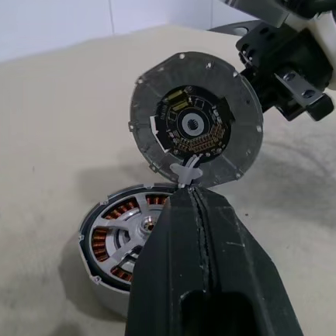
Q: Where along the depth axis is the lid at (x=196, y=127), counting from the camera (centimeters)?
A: about 18.3 centimeters
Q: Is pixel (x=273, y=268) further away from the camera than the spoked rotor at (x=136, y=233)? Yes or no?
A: no
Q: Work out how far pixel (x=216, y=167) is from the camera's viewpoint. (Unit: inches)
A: about 7.7 inches
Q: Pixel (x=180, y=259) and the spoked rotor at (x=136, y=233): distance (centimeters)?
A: about 12.2 centimeters
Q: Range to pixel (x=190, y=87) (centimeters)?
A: about 17.2 centimeters
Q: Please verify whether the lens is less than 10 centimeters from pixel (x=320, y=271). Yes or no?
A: no
